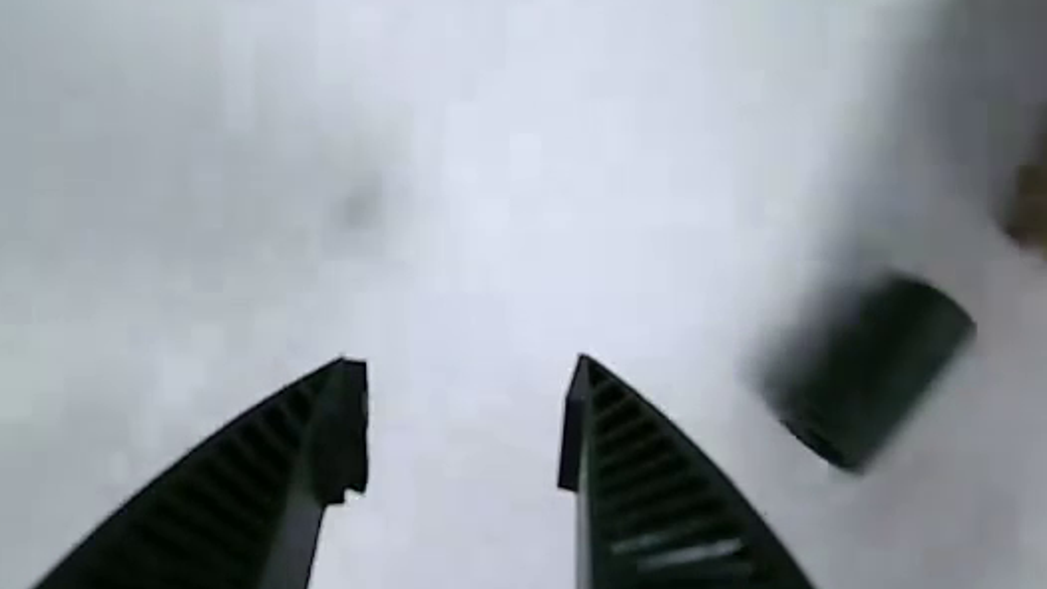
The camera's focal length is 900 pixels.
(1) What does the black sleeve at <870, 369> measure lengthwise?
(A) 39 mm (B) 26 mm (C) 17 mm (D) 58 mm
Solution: (A)
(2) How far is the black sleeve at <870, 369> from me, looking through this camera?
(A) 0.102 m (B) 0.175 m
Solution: (B)
